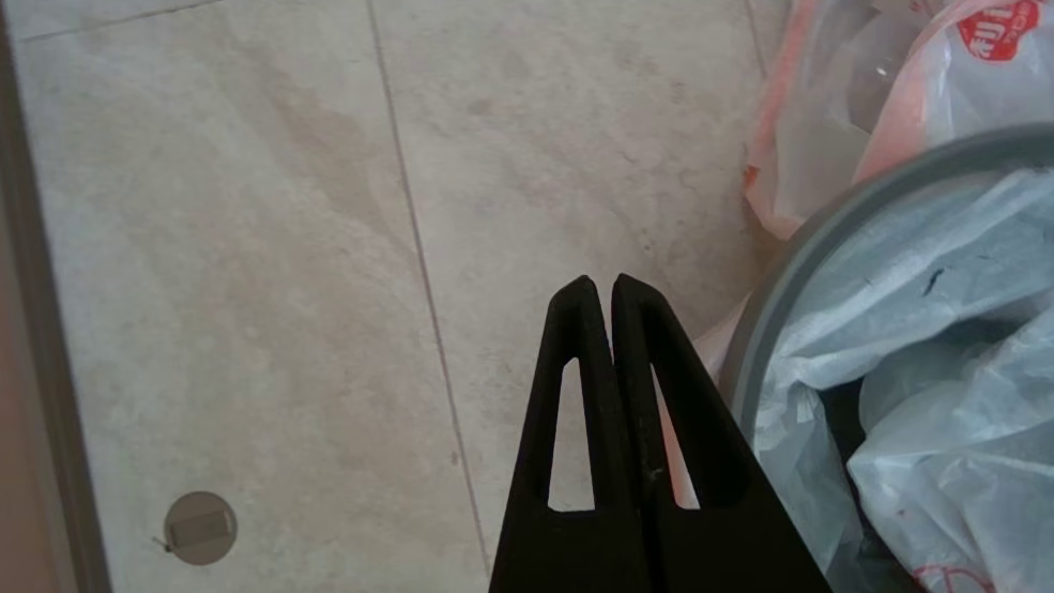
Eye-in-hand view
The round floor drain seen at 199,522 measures 0.062 metres across.
